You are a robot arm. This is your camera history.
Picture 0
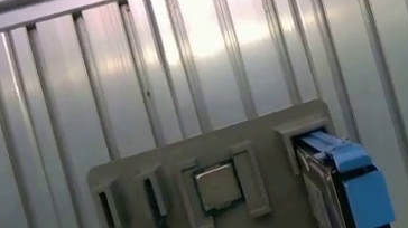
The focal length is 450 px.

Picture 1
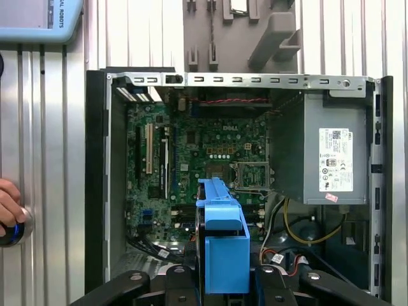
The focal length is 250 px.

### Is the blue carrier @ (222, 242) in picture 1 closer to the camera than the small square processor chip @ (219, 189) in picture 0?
yep

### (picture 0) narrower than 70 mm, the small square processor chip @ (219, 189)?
yep

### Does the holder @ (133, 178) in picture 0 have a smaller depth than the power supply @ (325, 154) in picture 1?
nope

